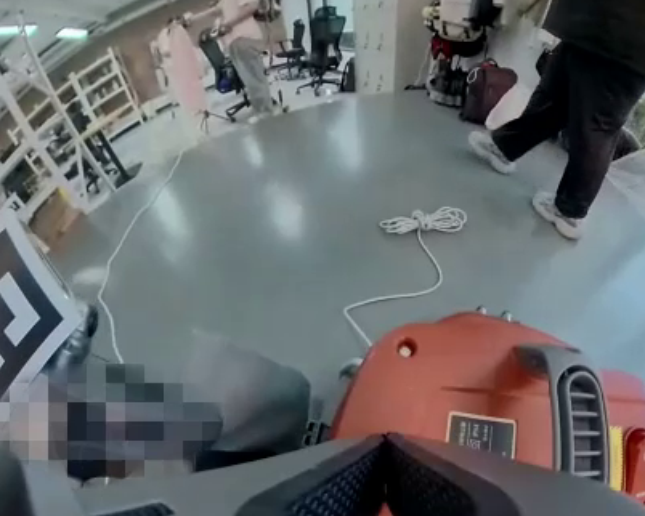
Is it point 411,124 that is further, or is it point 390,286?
point 411,124

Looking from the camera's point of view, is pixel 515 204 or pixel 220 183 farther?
pixel 220 183

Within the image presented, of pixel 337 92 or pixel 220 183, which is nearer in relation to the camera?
pixel 220 183

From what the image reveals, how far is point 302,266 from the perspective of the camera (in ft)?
2.49

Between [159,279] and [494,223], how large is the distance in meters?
1.24

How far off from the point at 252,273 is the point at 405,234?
0.50 metres

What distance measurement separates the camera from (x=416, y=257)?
0.71 meters

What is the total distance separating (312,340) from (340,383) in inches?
5.30

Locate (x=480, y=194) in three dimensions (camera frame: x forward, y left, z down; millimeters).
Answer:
(878, -630, -293)

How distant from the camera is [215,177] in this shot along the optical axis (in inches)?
50.06

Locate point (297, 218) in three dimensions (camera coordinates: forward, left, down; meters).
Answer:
(0.915, 0.091, -0.142)

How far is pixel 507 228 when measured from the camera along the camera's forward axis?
0.73 meters

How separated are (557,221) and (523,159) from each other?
1.921 feet

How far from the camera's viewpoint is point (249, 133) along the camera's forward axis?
1.60 metres

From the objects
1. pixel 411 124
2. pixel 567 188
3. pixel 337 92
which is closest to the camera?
pixel 567 188

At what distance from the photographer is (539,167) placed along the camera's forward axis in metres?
1.01

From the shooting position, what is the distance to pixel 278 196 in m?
1.03

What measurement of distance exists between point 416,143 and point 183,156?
143.9 centimetres

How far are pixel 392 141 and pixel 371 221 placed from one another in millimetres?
676

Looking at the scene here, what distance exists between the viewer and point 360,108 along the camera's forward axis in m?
1.69

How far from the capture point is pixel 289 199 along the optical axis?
39.58 inches

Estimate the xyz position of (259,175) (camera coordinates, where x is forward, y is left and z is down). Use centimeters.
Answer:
(118.6, 30.3, -39.1)

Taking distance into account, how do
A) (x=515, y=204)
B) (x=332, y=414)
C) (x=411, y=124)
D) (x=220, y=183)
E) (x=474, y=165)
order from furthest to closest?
(x=411, y=124) > (x=220, y=183) > (x=474, y=165) > (x=515, y=204) > (x=332, y=414)
